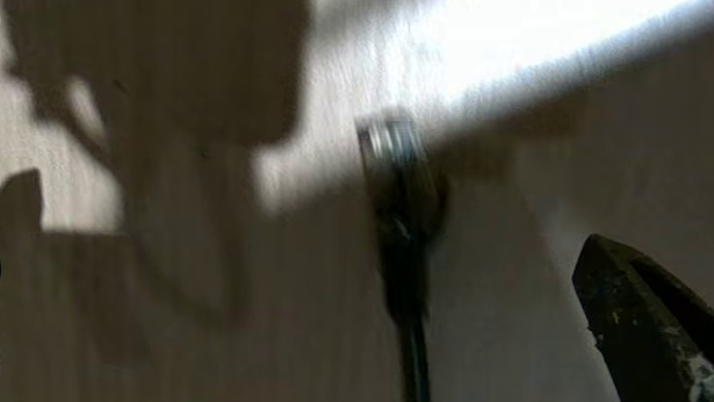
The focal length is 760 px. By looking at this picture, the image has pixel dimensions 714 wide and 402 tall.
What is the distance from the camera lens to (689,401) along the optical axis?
95mm

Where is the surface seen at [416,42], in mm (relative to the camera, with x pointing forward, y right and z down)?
(169, 11, -33)

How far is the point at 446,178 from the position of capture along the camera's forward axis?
174mm

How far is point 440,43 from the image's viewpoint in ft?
0.554

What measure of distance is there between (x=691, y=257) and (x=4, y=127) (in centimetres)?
16.0

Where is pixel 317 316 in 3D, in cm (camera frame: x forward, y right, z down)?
(18.3, -1.0, 2.8)

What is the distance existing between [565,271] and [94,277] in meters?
0.113

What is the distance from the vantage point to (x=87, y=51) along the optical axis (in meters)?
0.175

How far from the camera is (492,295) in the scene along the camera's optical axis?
0.585 ft

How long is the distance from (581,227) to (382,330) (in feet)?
0.161

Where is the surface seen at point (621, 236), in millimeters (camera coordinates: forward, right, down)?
(173, 55, 8)

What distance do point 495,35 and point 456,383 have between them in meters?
0.079

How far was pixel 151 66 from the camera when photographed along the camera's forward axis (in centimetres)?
17.4

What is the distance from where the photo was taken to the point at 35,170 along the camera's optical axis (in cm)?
18.1

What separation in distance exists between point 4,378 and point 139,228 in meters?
0.062

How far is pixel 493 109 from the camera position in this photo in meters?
0.171

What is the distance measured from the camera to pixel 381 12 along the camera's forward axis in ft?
0.554

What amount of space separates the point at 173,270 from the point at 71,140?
0.041 metres
